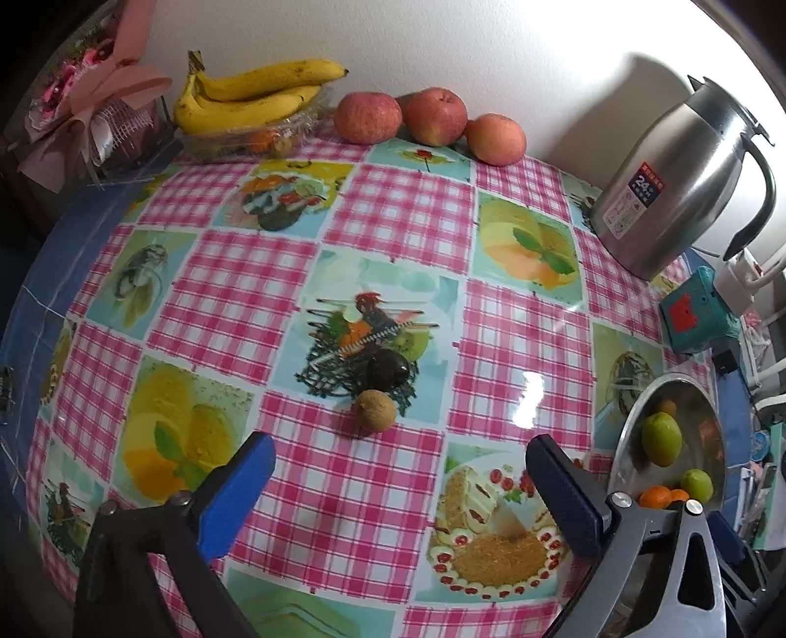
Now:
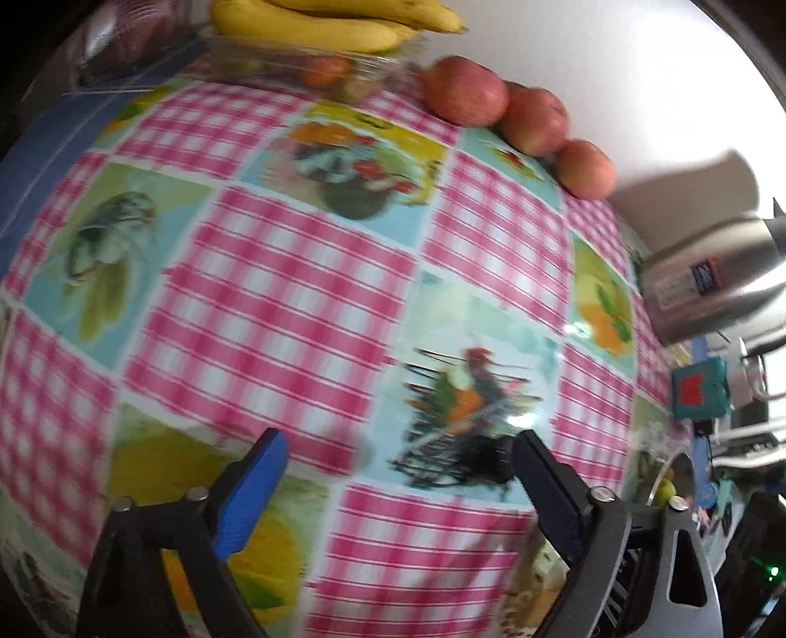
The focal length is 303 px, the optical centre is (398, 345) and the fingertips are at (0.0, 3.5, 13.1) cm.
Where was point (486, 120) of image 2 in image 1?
[385, 133]
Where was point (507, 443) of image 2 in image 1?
[380, 358]
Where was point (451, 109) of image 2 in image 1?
[354, 134]
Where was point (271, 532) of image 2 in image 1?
[215, 427]
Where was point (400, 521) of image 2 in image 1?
[301, 421]
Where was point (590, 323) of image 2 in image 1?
[504, 260]
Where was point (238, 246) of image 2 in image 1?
[211, 262]
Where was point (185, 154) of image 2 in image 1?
[180, 216]
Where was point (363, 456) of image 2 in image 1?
[276, 372]
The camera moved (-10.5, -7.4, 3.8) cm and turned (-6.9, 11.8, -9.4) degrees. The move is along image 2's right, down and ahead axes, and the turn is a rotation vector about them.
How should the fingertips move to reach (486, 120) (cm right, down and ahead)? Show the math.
In image 1: (385, 133)
Lens distortion: too large to triangulate
Depth by eye ≈ 20.9 cm
Right of the camera ≈ 8.0 cm
Down from the camera ≈ -20.3 cm
Offset = (right, down, depth) - fingertips = (8.0, -20.3, 20.9) - (0.0, 3.5, 13.1) = (8.0, -23.8, 7.8) cm
If I closed now, would that point be between the fingertips? no
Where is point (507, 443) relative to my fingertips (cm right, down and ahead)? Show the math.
In image 1: (380, 358)
Lens distortion: small
Corrected for the turn = (380, 358) rotated by (6.9, -11.8, 9.4) degrees = (317, 313)
Parallax in x = 317 - 507 = -190 px
Pixels from centre = 317 - 398 = -81 px
Depth = (focal length × move right - pixels from centre × move ahead) / parallax = (303 × (-10.5) - (-81) × 3.8) / (-190) = (-3181.5 - (-307.8)) / (-190) = -2873.7 / (-190) = 15.1 cm
Right of the camera ≈ 5.9 cm
Down from the camera ≈ 5.3 cm
Offset = (right, down, depth) - fingertips = (5.9, 5.3, 15.1) - (0.0, 3.5, 13.1) = (5.9, 1.8, 2.0) cm
If I closed now, would that point be between the fingertips? no
